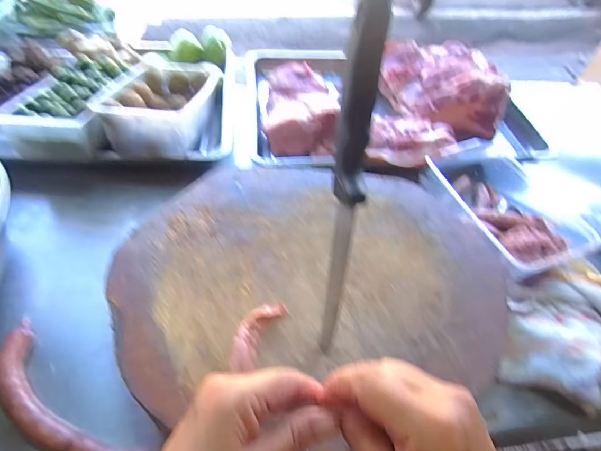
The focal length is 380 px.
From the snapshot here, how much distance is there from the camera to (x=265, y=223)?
50.4 cm

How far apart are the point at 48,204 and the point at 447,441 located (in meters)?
0.69

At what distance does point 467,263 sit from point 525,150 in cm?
37.7

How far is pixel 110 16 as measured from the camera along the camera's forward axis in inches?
36.04

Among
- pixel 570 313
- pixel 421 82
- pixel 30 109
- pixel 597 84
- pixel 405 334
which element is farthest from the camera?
pixel 597 84

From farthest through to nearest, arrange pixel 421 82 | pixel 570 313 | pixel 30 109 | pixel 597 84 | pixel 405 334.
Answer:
pixel 597 84, pixel 421 82, pixel 30 109, pixel 570 313, pixel 405 334

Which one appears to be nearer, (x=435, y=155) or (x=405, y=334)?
(x=405, y=334)

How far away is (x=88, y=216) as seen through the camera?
674mm

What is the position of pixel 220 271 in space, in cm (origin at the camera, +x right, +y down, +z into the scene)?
(-9.6, 5.6, 44.7)

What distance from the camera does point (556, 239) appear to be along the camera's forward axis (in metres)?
0.57

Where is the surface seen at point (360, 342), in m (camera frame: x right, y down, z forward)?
(0.065, 0.127, 0.404)

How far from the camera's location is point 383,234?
510 mm

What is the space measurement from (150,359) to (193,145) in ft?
1.29

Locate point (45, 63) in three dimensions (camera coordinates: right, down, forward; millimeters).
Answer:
(-494, -314, 732)

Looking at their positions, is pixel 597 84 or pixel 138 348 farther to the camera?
pixel 597 84

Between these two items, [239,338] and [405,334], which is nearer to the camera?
[239,338]

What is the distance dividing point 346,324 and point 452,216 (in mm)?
239

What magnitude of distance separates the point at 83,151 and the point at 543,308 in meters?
0.72

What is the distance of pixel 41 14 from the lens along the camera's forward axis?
0.88 metres

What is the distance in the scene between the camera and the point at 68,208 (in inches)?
25.73

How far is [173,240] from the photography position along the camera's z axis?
471 millimetres

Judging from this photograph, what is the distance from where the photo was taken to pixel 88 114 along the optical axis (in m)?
0.58

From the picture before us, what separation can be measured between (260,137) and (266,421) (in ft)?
1.96
